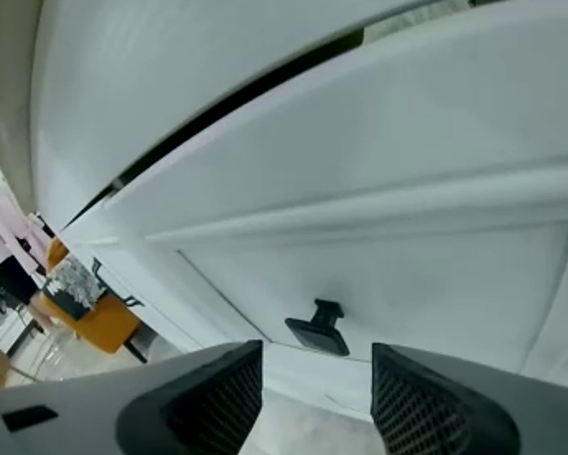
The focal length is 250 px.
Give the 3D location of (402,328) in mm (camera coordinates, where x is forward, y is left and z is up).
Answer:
(111, -58, -52)

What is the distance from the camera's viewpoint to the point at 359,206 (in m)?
0.070

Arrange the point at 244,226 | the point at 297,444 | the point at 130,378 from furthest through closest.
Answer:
the point at 297,444
the point at 244,226
the point at 130,378

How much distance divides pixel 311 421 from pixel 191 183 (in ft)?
2.215

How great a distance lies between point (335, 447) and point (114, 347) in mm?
989

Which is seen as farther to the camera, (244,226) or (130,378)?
(244,226)

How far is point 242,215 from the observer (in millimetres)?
101

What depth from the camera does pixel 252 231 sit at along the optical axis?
0.340ft

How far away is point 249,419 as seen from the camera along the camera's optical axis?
0.084 metres

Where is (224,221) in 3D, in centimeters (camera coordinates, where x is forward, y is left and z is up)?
(11.0, 2.6, 0.2)

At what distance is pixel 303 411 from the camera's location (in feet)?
1.865

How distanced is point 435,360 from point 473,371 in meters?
0.015

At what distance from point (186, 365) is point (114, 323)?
3.844 feet

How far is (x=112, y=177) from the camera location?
126mm

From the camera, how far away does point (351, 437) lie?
46.2 cm

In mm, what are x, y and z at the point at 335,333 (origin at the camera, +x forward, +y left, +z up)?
(118, -25, -54)

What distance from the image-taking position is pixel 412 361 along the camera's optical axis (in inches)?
2.93

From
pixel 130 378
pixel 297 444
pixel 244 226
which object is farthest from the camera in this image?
pixel 297 444

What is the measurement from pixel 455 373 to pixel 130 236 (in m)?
0.214

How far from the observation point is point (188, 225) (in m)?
0.129

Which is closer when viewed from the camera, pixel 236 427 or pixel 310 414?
pixel 236 427

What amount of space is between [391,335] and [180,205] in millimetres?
128

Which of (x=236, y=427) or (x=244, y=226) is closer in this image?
(x=236, y=427)
